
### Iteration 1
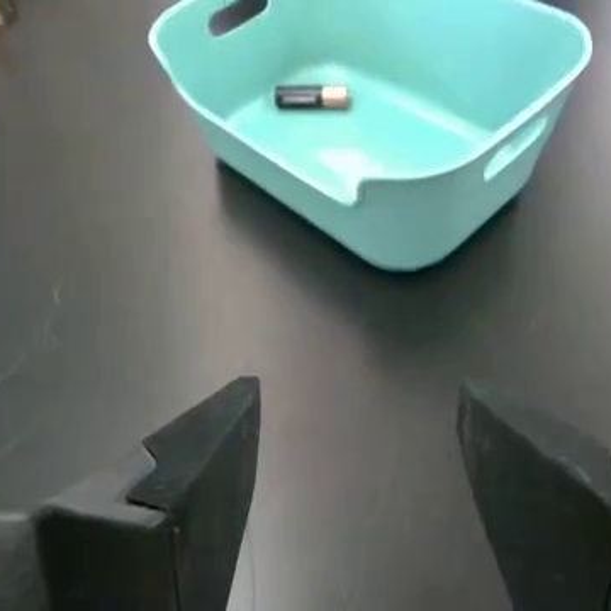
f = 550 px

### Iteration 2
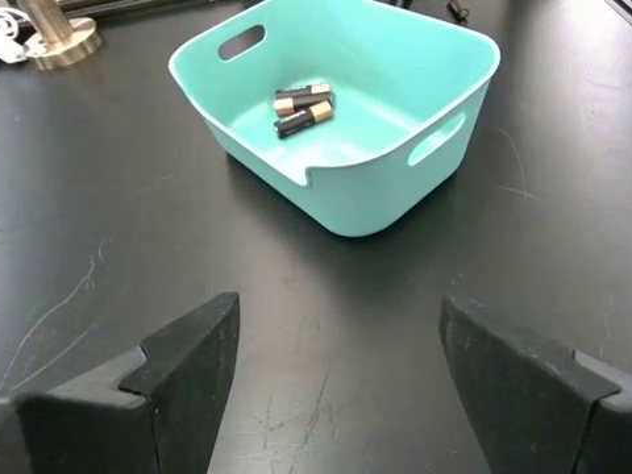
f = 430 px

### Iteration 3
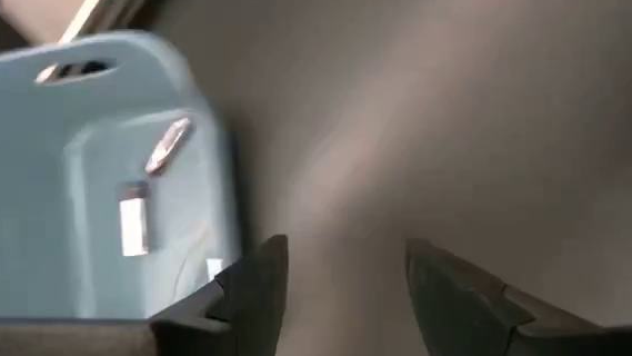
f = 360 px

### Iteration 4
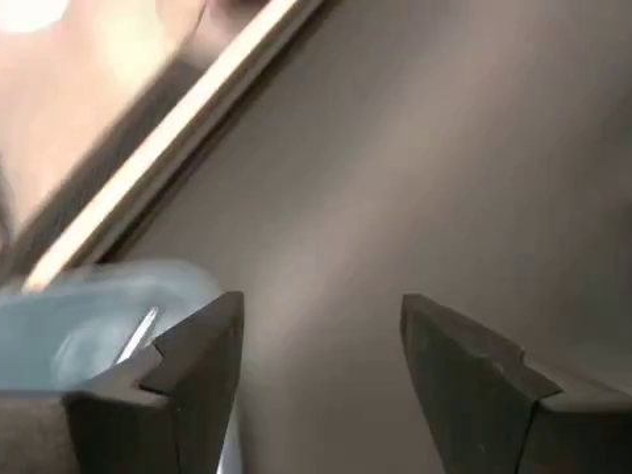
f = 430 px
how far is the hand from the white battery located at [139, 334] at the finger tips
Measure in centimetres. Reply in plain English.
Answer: The Euclidean distance from the gripper fingertips to the white battery located at [139, 334] is 24.2 cm.
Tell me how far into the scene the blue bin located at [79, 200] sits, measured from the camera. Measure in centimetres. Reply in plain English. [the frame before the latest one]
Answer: In camera coordinates, the blue bin located at [79, 200] has a depth of 26.0 cm.
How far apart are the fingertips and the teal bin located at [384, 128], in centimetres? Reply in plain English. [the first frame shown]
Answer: The distance separating the teal bin located at [384, 128] from the fingertips is 32.0 cm.
